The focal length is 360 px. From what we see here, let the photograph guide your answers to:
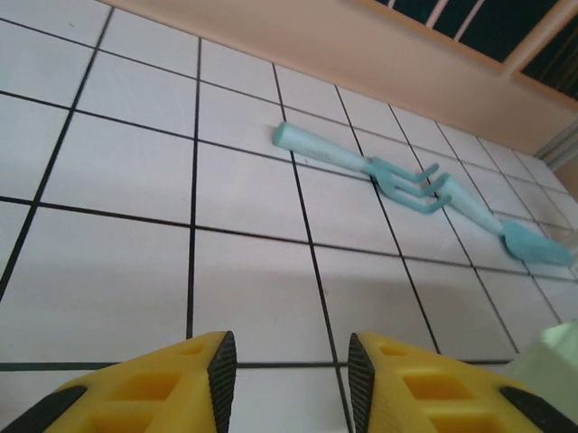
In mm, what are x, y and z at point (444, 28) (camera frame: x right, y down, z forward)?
(231, -279, 519)

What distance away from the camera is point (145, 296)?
218 millimetres

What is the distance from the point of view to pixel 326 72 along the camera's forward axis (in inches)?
21.05

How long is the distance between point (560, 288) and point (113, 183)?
504mm

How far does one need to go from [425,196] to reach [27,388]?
0.401 meters

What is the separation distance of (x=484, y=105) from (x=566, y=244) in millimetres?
283

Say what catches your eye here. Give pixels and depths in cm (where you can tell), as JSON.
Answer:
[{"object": "fork", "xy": [361, 163], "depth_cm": 38.8}, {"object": "green box", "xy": [563, 357]}]

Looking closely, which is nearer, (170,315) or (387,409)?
(387,409)

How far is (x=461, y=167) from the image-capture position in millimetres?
532

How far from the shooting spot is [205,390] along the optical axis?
68mm

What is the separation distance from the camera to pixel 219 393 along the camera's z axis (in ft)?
0.261

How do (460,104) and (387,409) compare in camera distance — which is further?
(460,104)

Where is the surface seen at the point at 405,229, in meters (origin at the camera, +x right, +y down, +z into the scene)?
(0.124, 0.012, 0.374)

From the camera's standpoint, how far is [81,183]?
247 mm

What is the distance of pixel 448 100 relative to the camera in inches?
24.08

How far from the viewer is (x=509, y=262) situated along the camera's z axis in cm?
42.2

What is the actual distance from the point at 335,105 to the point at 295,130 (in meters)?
0.153

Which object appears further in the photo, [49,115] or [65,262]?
[49,115]
